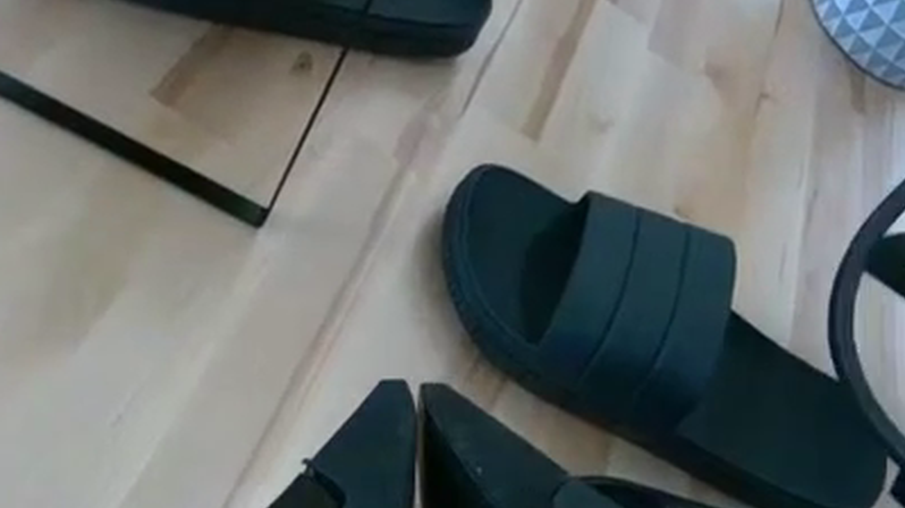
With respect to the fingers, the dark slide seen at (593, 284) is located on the right.
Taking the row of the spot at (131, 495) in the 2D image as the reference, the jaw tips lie above it.
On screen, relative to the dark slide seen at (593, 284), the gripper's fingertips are lower.
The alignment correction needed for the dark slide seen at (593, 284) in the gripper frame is 9.0 cm to the right and 4.9 cm down.
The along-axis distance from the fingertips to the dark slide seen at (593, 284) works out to 19.0 cm.
